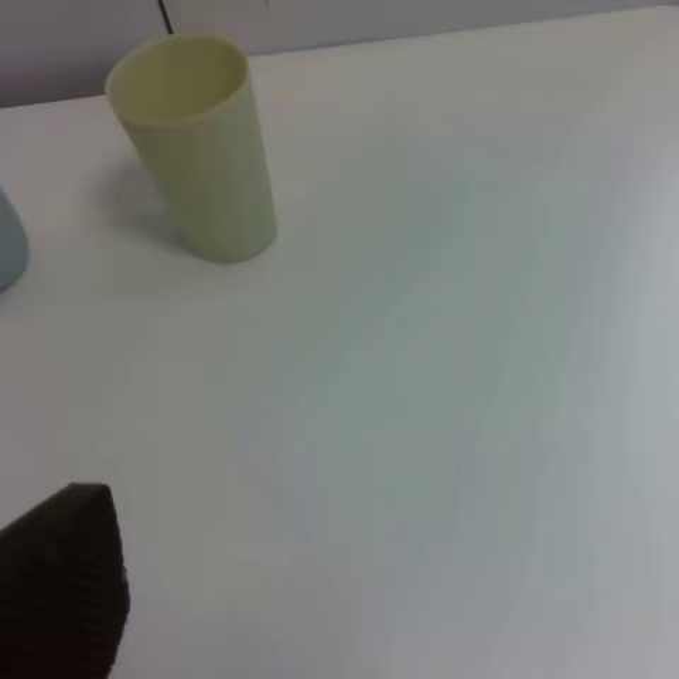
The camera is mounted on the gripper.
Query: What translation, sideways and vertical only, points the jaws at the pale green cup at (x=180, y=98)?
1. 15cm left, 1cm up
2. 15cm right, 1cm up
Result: 1. 15cm left, 1cm up
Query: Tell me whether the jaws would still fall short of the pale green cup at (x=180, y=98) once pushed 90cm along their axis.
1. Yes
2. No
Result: 2. No
